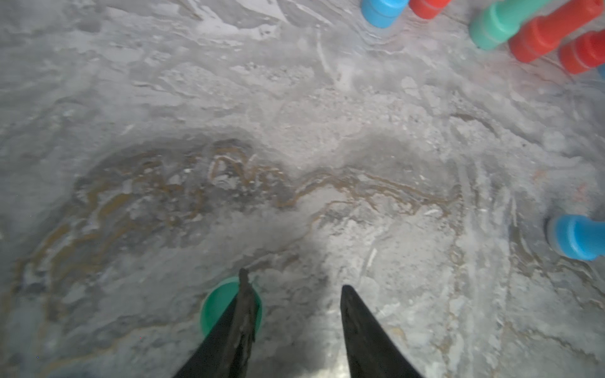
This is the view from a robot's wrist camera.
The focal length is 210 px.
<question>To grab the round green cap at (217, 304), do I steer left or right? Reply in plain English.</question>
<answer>Hmm, left.</answer>
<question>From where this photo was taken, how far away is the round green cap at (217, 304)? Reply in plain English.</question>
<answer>Estimated at 9cm.</answer>
